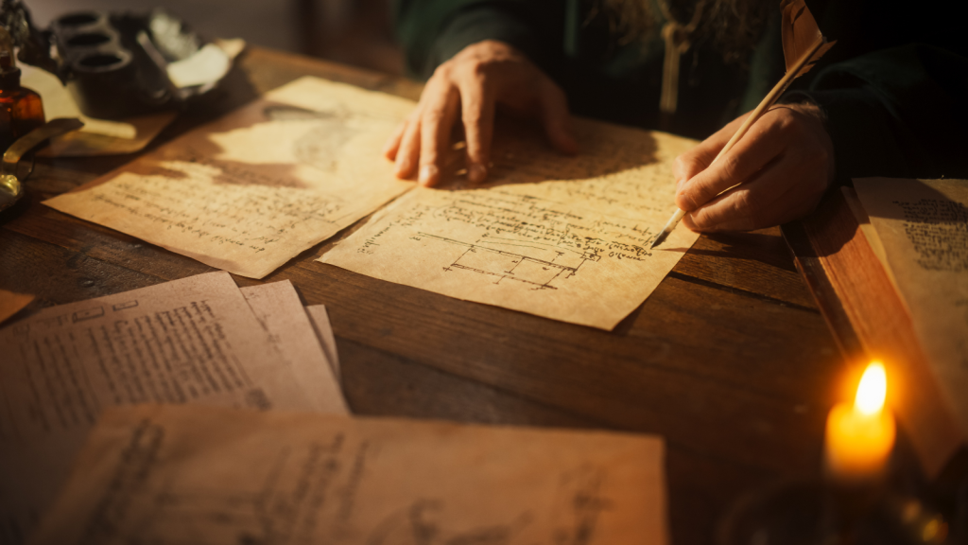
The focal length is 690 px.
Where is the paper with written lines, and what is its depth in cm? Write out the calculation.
Location: (537, 227)
Edge pixels: (319, 259), (674, 206)
Apparent size = √((674 - 319)² + (259 - 206)²) = 359 px
Physical size ≈ 25.0 cm
Depth = focal length × physical size / apparent size = 690 × 25.0 / 359 = 48.1 cm
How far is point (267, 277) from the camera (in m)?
0.43
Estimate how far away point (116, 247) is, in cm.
46.2
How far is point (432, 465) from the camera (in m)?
0.31
